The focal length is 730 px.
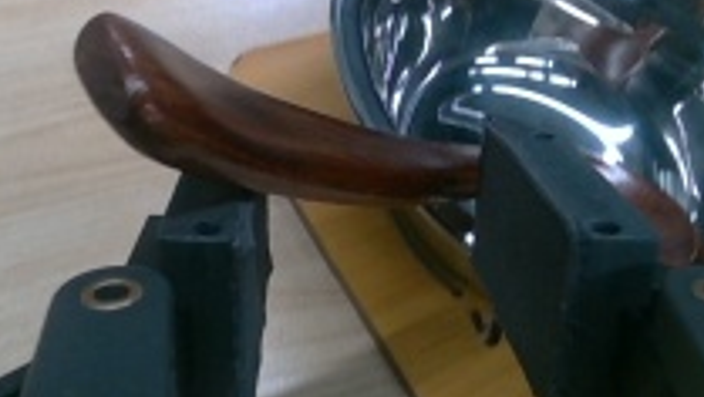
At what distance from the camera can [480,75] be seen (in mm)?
205

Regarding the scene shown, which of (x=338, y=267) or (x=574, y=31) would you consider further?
(x=574, y=31)

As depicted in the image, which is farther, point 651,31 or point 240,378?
point 651,31

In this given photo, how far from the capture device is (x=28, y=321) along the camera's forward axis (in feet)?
0.491

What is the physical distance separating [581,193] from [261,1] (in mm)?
159

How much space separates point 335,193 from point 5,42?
13.7 centimetres

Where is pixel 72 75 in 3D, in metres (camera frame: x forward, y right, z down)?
(0.187, -0.074, -0.032)

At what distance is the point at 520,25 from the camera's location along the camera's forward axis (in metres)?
0.210

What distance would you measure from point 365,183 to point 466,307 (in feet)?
0.297

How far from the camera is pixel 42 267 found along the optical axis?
6.17 inches

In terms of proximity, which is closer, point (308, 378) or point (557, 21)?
point (308, 378)

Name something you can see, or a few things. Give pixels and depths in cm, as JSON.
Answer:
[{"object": "shiny round steel bowl", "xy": [665, 68], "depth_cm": 20.9}]

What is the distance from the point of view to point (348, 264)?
0.574 feet

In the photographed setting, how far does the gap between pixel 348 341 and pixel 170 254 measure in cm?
9.8

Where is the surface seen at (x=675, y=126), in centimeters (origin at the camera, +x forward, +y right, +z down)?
(20.5, 8.8, -2.0)

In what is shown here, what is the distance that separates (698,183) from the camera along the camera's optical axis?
0.643ft

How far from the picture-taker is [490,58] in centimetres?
20.7

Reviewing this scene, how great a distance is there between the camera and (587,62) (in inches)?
8.39
